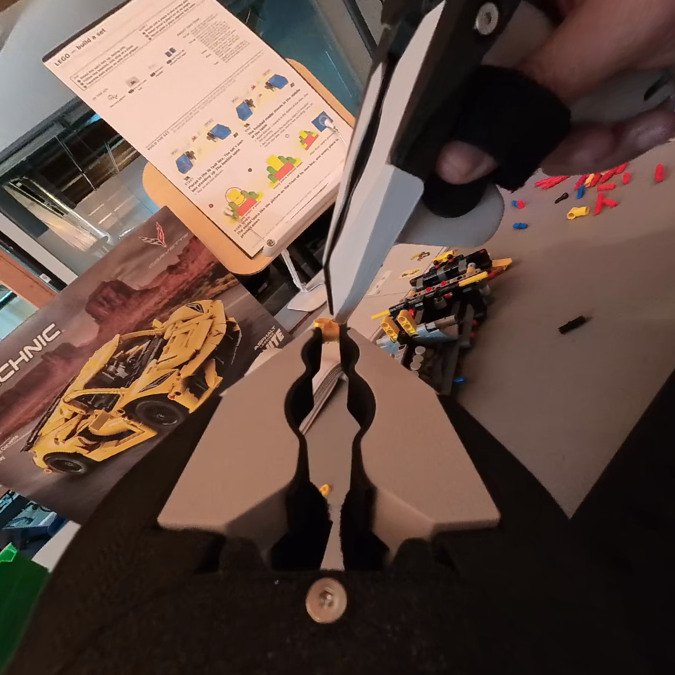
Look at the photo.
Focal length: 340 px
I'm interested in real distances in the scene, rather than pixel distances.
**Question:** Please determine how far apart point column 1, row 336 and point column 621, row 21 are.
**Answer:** 5324 millimeters.

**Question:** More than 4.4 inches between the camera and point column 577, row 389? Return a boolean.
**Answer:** True

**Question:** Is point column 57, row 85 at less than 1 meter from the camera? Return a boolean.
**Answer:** False

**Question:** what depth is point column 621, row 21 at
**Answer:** 100 millimeters.

